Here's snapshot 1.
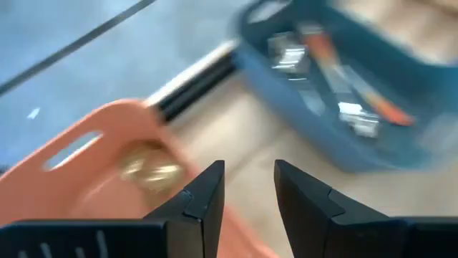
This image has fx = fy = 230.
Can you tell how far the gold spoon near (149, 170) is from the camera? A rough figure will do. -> Approximately 21 cm.
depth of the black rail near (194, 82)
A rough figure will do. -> Approximately 27 cm.
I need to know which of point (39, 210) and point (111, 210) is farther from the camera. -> Point (111, 210).
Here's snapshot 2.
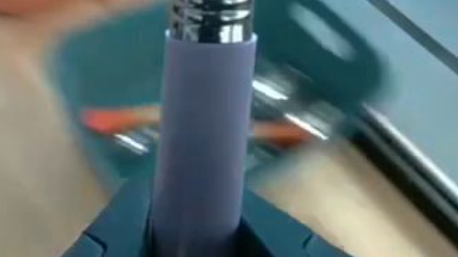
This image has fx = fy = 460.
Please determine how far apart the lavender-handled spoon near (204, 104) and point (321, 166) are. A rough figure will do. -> Approximately 30 cm.
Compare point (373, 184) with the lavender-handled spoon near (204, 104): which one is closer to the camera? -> The lavender-handled spoon near (204, 104).
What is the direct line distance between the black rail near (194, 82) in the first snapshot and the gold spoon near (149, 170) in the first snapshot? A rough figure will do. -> Approximately 11 cm.
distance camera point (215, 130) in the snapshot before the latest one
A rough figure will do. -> Approximately 26 cm.
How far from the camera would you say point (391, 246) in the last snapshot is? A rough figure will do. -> Approximately 34 cm.
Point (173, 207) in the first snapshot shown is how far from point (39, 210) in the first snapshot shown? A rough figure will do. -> Approximately 20 cm.
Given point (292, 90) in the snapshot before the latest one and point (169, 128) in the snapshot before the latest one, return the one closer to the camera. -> Point (292, 90) in the snapshot before the latest one.
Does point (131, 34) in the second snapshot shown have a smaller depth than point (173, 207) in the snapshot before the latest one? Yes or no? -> No.
